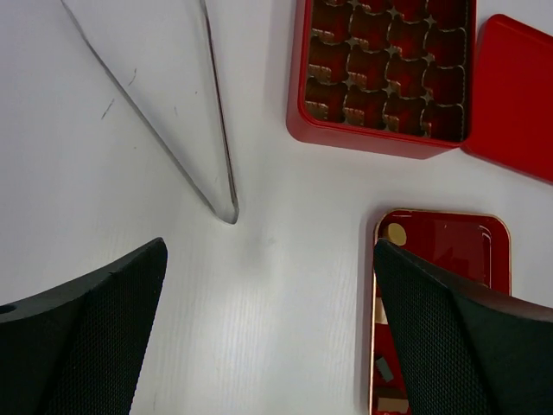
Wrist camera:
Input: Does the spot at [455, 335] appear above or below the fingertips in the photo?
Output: below
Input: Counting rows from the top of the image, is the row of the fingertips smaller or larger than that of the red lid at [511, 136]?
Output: larger
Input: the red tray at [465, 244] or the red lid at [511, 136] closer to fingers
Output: the red tray
